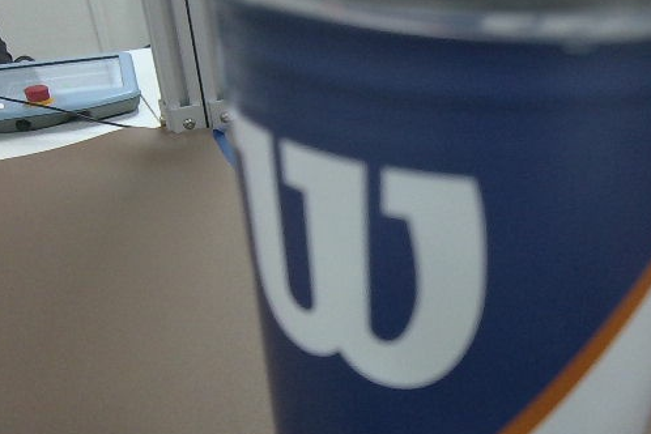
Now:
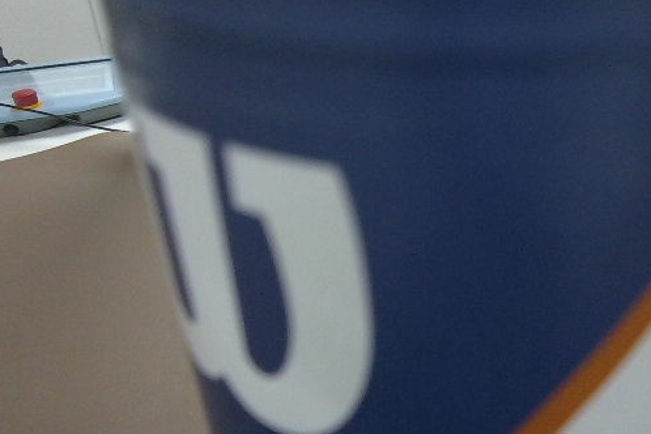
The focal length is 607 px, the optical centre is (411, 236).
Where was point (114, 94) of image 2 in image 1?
[124, 90]
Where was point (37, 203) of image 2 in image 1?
[66, 195]
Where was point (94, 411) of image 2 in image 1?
[142, 385]
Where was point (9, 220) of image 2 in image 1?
[42, 211]
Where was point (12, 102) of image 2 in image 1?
[25, 98]
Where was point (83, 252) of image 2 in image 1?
[116, 242]
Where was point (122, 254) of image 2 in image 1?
[153, 243]
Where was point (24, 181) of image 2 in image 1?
[51, 174]
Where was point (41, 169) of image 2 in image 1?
[67, 163]
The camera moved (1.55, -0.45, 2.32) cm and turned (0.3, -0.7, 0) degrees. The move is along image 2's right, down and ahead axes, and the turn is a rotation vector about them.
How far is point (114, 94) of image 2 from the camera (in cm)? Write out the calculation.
Match in image 1: (124, 90)
Lens distortion: small
Without the rotation = (124, 90) rotated by (-0.3, 0.7, 0) degrees = (133, 94)
Shift in x = 133 - 114 = 19 px
Pixels from centre = 133 - 411 = -278 px
Depth = (focal length · move right - pixels from centre · move ahead) / shift = (607 · 1.55 - (-278) · 2.32) / 19 = (940.85 - (-644.96)) / 19 = 1585.81 / 19 = 83.5 cm
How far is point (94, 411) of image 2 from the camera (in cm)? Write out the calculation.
Match in image 1: (142, 385)
Lens distortion: small
Without the rotation = (142, 385) rotated by (-0.3, 0.7, 0) degrees = (150, 388)
Shift in x = 150 - 94 = 56 px
Pixels from centre = 150 - 411 = -261 px
Depth = (focal length · move right - pixels from centre · move ahead) / shift = (607 · 1.55 - (-261) · 2.32) / 56 = (940.85 - (-605.52)) / 56 = 1546.37 / 56 = 27.6 cm
